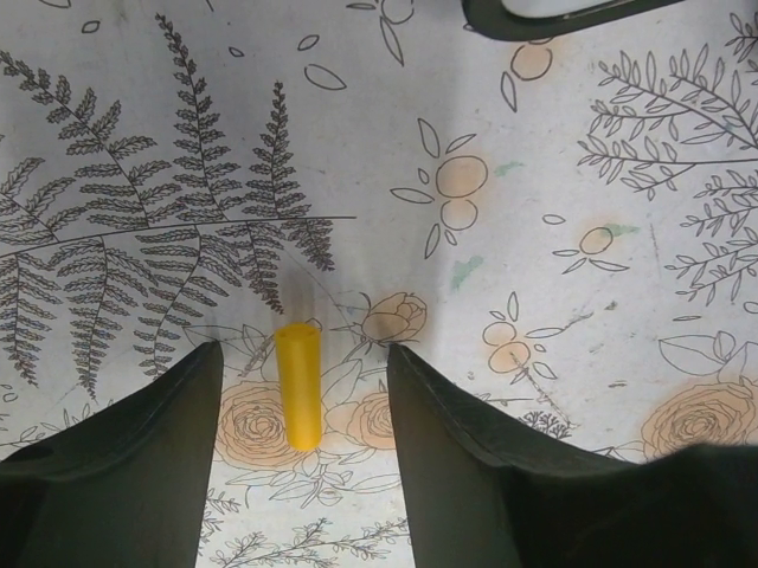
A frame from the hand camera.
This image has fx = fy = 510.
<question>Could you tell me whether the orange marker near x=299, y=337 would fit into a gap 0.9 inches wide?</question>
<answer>Yes.</answer>
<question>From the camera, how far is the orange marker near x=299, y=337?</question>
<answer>Roughly 5.5 inches from the viewpoint.</answer>
